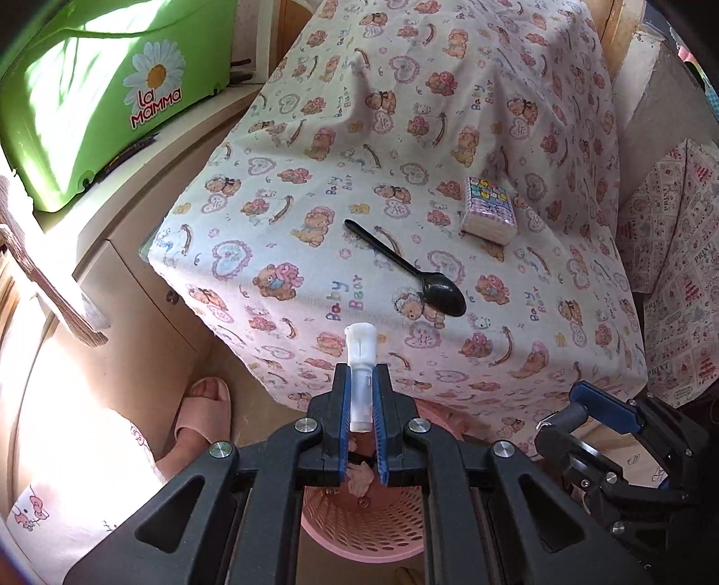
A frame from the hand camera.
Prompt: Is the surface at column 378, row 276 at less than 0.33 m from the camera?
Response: Yes

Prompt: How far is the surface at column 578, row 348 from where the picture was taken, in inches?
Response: 7.5 in

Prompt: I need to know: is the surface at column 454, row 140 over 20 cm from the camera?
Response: Yes

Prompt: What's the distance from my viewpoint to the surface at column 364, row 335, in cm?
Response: 13.0 cm

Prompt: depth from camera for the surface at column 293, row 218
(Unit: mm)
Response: 217 mm

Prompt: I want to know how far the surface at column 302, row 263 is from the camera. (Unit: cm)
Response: 19.2 cm

